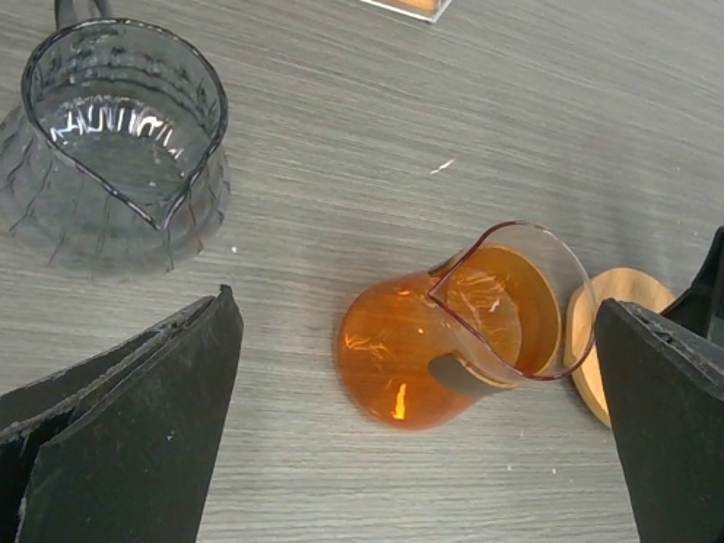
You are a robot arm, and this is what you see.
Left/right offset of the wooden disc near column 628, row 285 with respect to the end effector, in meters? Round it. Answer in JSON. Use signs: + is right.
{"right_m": 0.15}
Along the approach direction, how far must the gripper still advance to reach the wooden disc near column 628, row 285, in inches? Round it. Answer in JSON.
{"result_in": 7}
